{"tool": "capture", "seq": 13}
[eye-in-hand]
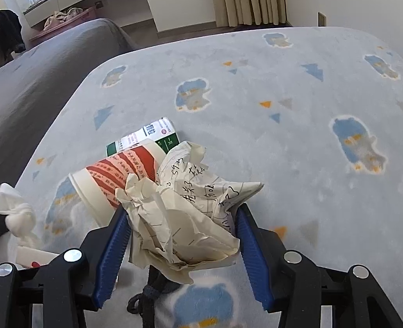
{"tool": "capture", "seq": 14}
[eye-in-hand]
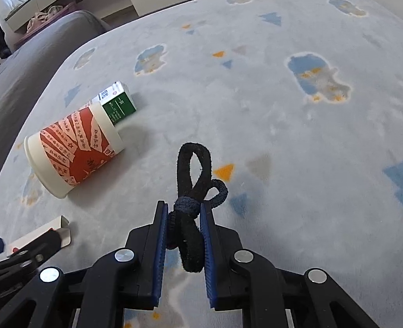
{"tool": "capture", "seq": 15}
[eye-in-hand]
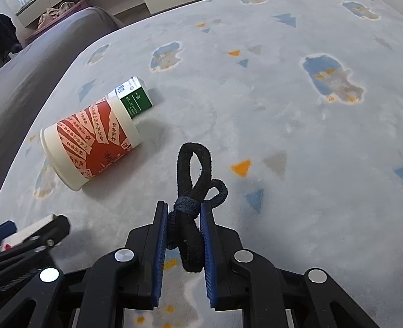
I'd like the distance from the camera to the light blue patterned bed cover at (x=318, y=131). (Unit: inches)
7.1 in

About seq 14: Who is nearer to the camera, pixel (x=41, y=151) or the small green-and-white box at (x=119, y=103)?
pixel (x=41, y=151)

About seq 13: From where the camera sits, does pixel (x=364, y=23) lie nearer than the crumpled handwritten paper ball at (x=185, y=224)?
no

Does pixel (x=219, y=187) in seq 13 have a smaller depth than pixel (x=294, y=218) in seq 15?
yes

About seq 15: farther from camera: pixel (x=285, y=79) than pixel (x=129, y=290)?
yes

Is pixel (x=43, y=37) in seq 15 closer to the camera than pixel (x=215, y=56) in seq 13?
no

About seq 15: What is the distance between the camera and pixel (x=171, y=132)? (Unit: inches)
9.1 in

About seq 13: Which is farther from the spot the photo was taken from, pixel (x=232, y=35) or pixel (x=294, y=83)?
pixel (x=232, y=35)

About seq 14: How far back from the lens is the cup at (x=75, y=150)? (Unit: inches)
7.1 in

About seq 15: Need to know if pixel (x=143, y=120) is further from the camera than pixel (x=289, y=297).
yes

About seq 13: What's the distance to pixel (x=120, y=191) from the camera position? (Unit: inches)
4.4 in

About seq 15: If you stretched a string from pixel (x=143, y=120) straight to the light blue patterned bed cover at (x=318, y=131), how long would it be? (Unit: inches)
7.0 in

